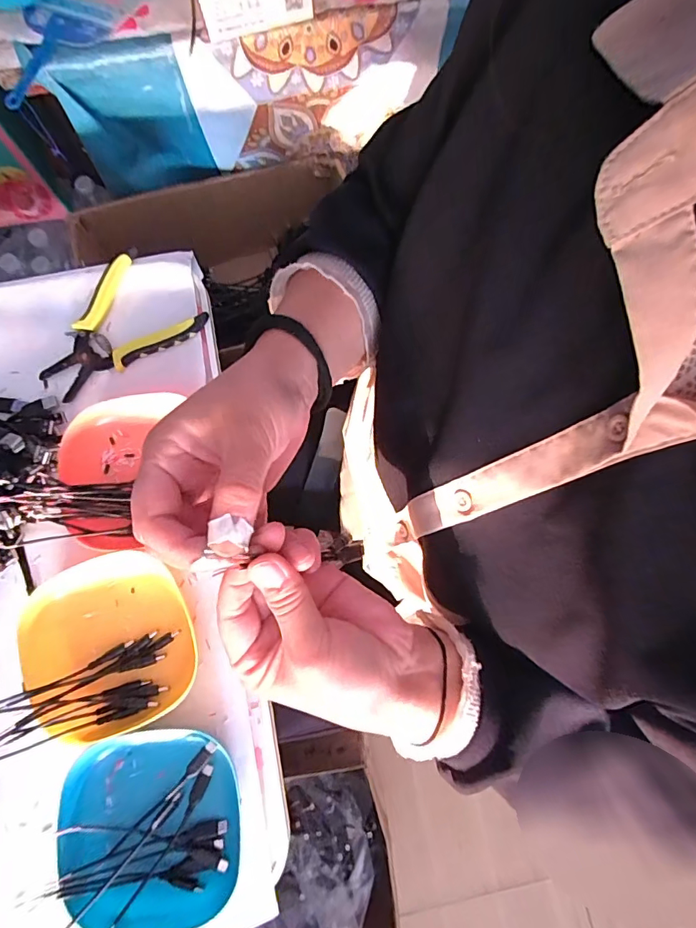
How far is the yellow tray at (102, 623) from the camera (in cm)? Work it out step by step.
Edge pixels: (107, 554), (107, 738)
Actual size ≈ 15.9 cm
Size in the image = 738 - 554 = 184 px
Focal length ≈ 460 px
Depth = focal length * actual size / size in the image = 460 * 15.9 / 184 = 39.8 cm
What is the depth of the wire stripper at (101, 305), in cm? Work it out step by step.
Edge pixels: (133, 258), (40, 381)
Actual size ≈ 15.5 cm
Size in the image = sqrt((133 - 40)^2 + (381 - 258)^2) = 154 px
Depth = focal length * actual size / size in the image = 460 * 15.5 / 154 = 46.3 cm
